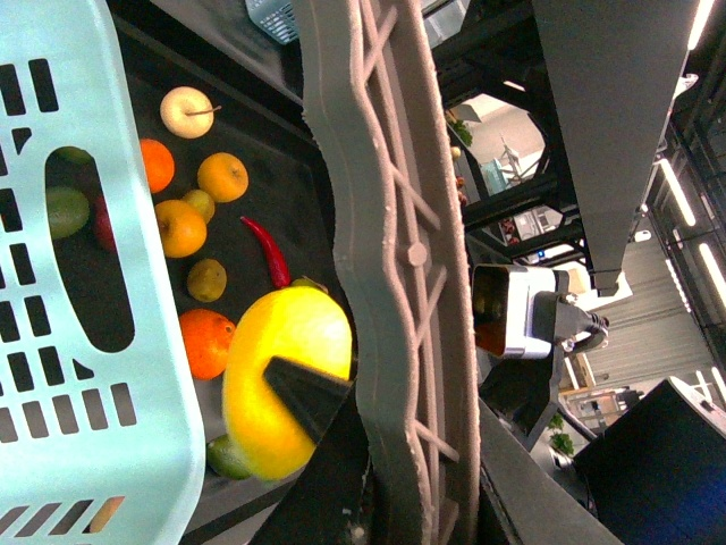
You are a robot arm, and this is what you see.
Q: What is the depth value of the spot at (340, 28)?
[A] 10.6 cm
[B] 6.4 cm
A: B
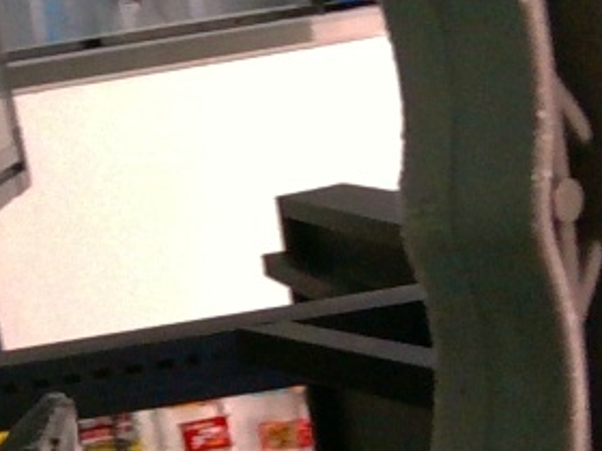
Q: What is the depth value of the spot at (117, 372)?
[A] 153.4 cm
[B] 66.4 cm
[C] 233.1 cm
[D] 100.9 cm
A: B
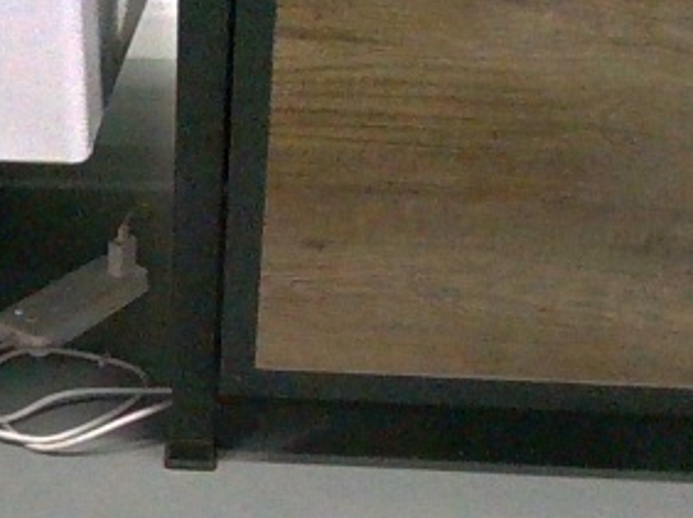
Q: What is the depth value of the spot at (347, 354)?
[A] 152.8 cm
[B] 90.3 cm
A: B
